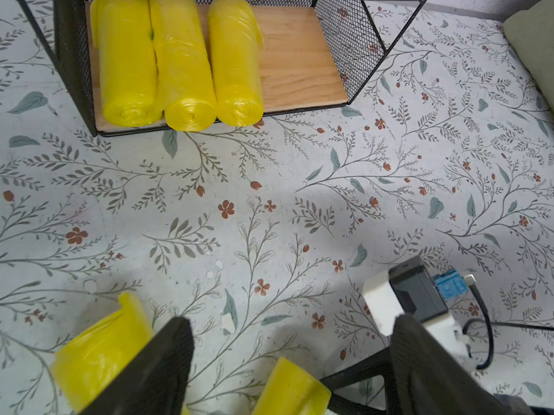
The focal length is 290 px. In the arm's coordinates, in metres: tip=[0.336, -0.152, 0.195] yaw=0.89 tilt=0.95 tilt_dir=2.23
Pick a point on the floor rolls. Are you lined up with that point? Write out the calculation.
Floor rolls: at (101, 354)
Spot straight below the gripper: (236, 321)
Gap right in the picture: about -0.088 m
Gap up in the picture: about -0.016 m
Picture right, in the arm's axes = (cos(yaw), sin(yaw)) = (cos(0.89), sin(0.89)) = (0.629, 0.777)
Picture up, in the arm's axes = (-sin(yaw), cos(yaw)) = (-0.777, 0.629)
Move = gap right * picture right + gap up * picture up = -0.088 * (0.629, 0.777) + (-0.016) * (-0.777, 0.629) = (-0.043, -0.078) m
New position = tip + move = (0.336, -0.152) + (-0.043, -0.078) = (0.293, -0.230) m
Distance to move = sqrt((-0.043)^2 + (-0.078)^2) = 0.089 m
Lined up (within 0.02 m)? 0.089 >= 0.02, so no
